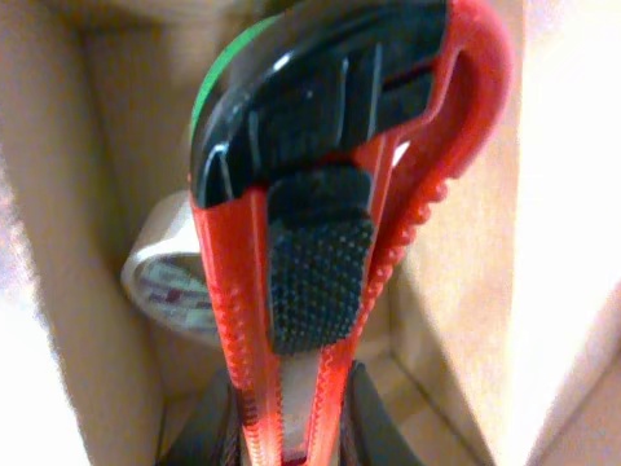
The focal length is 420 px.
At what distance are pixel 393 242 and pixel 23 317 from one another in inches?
8.11

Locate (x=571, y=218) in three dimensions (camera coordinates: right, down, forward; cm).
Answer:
(9.4, -0.5, 15.5)

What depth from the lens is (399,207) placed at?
6.5 centimetres

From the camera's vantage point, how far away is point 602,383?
0.203m

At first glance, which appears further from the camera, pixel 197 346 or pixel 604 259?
pixel 197 346

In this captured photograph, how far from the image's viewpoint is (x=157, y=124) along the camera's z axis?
7.35 inches

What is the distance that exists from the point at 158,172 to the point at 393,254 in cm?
15.3

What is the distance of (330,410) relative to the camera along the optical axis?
0.070m

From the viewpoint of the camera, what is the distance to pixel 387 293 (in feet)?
0.780

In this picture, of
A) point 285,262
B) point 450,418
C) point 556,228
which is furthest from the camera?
point 450,418

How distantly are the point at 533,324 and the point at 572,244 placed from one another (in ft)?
0.116

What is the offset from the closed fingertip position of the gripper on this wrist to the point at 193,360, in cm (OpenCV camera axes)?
(-5.9, 3.4, 12.9)

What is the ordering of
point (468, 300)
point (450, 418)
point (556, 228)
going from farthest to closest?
point (450, 418)
point (468, 300)
point (556, 228)

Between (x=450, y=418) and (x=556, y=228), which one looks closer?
(x=556, y=228)

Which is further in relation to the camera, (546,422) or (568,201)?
(546,422)

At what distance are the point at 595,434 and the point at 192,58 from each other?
0.236 meters

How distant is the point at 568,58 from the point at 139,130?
16.7 cm

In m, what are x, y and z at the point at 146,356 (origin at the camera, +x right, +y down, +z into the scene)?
(-0.082, 0.062, 0.205)

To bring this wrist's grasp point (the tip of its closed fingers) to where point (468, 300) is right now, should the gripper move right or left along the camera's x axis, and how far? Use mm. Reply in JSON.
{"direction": "right", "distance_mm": 67}

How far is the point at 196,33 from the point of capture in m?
0.180

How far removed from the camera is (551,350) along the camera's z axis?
16.5 cm

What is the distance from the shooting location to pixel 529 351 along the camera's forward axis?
152 mm

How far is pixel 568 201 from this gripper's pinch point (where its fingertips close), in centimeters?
12.1

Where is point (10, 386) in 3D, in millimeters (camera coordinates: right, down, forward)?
(-153, 78, 205)

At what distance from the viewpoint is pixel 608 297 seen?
198 mm

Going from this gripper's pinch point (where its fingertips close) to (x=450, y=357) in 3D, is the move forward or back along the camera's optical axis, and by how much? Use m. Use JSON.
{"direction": "forward", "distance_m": 0.099}

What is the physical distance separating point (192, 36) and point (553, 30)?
0.450ft
